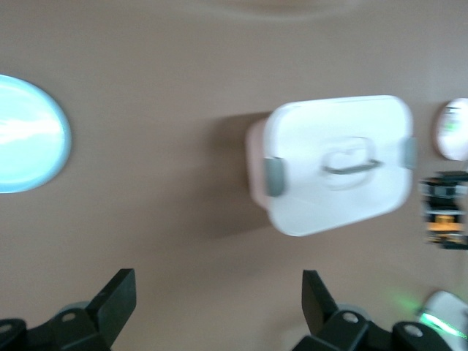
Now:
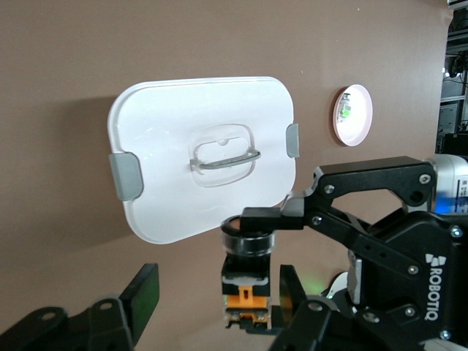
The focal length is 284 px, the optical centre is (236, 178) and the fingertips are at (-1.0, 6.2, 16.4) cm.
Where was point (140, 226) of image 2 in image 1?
[279, 219]
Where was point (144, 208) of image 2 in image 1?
[285, 204]
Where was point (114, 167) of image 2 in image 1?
[264, 170]
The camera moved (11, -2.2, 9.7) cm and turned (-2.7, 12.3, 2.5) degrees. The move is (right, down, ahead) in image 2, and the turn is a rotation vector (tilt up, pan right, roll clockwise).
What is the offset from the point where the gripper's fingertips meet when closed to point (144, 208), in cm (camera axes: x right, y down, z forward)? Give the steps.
Match in image 1: (285, 204)
Lens distortion: small
Without the rotation = (285, 204) rotated by (2.7, -12.3, -2.5) degrees = (224, 189)
Disparity in x = 224 - 144 = 80 px
Pixels from centre = 224 - 236 = -12 px
Depth = (focal length * move right - pixels from centre * move ahead) / disparity = (284 * 11 - (-12) * 9.7) / 80 = (3124 - (-116.4)) / 80 = 3240.4 / 80 = 40.5 cm
Right of the camera = (x - centre x) * depth / focal length = (144 - 236) * 40.5 / 284 = -13.1 cm
Down from the camera = (y - centre y) * depth / focal length = (208 - 178) * 40.5 / 284 = 4.3 cm
Offset = (right, down, depth) - fingertips = (-13.1, 4.3, 40.5) - (-1.0, 6.2, 16.4) = (-12.1, -1.9, 24.1) cm
Between the fingers? no
